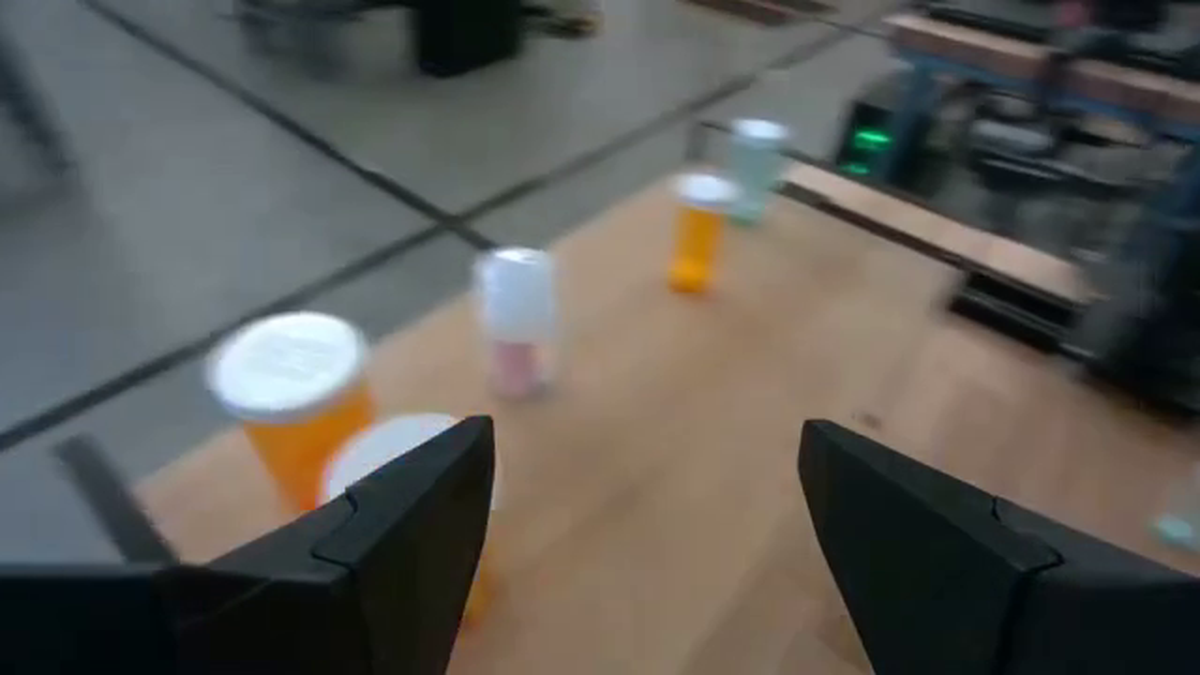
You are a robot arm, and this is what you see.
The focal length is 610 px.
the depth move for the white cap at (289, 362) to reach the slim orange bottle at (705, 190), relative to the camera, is farther
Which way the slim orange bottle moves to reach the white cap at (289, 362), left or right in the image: left.
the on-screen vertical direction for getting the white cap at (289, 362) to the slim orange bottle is up
